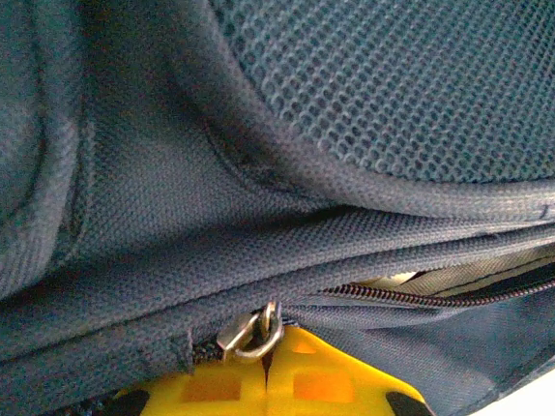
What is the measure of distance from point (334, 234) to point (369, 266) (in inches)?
0.40

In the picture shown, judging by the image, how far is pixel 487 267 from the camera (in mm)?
102

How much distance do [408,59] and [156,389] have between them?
2.96 inches

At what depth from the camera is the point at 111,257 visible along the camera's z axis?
0.195 feet

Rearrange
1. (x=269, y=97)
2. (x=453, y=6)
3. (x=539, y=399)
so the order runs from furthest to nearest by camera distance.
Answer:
1. (x=539, y=399)
2. (x=453, y=6)
3. (x=269, y=97)

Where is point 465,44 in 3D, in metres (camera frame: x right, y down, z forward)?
(0.039, -0.034, 0.079)

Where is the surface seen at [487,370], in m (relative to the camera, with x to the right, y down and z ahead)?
(0.068, 0.052, 0.123)

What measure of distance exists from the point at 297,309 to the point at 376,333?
3.2 centimetres

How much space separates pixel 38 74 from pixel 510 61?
9.0 centimetres

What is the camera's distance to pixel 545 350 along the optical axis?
12.6 centimetres

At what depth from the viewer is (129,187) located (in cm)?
6.0

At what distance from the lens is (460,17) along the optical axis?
8.0 cm

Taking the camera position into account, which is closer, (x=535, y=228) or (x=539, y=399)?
(x=535, y=228)

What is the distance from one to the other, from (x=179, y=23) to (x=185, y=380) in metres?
0.059

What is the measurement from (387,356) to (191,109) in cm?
8.4

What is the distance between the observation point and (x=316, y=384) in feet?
0.237

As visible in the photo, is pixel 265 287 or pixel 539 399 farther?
pixel 539 399

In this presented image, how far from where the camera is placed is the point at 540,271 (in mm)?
110

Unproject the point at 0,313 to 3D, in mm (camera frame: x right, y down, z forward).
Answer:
(-40, 15, 52)

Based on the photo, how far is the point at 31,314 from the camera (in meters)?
0.053

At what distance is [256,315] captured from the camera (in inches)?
2.69

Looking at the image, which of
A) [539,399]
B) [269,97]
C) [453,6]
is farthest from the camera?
[539,399]

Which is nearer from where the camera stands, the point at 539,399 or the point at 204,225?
the point at 204,225
